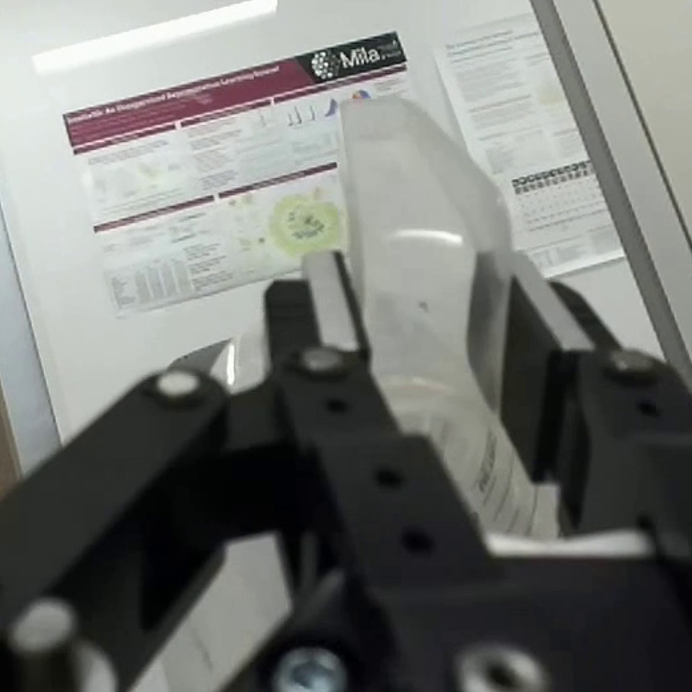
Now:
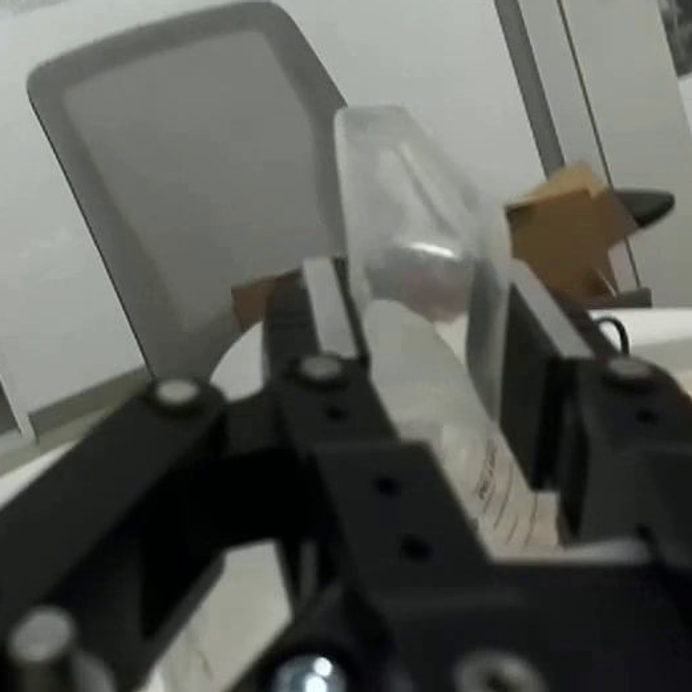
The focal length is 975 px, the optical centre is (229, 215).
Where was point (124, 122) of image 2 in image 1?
hidden
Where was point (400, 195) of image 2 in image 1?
moved
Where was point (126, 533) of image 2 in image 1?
on the gripper
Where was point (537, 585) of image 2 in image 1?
on the gripper
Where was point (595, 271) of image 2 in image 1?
out of view
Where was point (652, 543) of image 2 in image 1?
on the gripper
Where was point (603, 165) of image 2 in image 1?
out of view
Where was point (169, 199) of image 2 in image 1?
hidden
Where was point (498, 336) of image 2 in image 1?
on the gripper
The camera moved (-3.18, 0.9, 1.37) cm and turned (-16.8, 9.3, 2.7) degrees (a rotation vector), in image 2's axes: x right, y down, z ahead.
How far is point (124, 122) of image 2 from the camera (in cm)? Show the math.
Same point in image 1: hidden, so can't triangulate
Depth by eye ≈ 119.0 cm
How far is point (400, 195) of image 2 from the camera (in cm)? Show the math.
Same point in image 1: it moved, so can't triangulate
Depth by eye ≈ 17.1 cm
